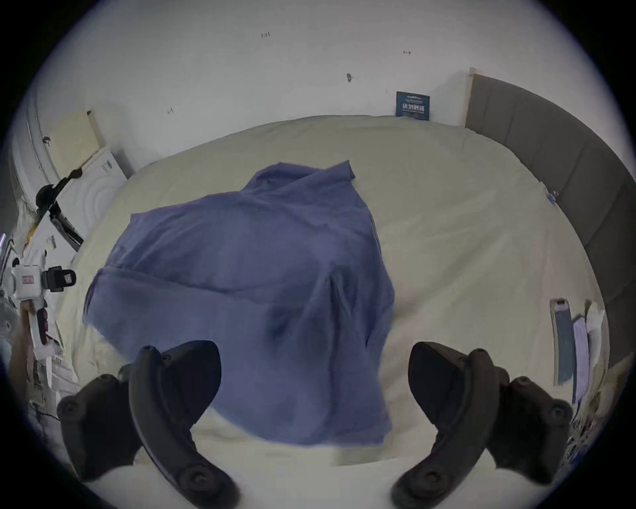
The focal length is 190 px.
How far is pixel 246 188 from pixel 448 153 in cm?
48.8

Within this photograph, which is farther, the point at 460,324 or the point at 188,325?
the point at 188,325

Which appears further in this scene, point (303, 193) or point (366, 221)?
point (303, 193)

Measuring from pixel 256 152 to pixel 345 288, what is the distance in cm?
47.6

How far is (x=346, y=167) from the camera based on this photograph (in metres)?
0.291

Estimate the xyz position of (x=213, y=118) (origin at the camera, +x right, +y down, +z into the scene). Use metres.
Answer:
(-0.548, -0.714, 0.718)

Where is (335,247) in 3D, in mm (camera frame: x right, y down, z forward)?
(20, -9, 222)

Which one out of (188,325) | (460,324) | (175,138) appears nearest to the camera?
(460,324)

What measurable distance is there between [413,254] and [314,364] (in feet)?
0.561

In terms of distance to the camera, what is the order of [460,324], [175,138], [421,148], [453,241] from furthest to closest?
[175,138] > [421,148] > [453,241] > [460,324]

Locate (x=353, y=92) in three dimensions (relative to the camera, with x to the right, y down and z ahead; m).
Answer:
(0.161, -0.733, 0.636)

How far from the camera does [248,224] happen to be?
0.261m

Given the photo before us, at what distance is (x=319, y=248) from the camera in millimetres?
225

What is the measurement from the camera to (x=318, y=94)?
0.652m

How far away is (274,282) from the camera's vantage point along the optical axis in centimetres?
21.1

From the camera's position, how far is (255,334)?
176mm

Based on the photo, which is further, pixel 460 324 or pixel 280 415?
pixel 460 324

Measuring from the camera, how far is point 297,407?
5.23 inches

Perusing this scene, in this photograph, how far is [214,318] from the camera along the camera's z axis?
0.190 meters

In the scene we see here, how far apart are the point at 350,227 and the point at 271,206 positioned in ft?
0.391

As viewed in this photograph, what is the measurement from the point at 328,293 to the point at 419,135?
22.34 inches

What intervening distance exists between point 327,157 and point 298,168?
0.135 metres

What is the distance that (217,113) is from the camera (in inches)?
27.43
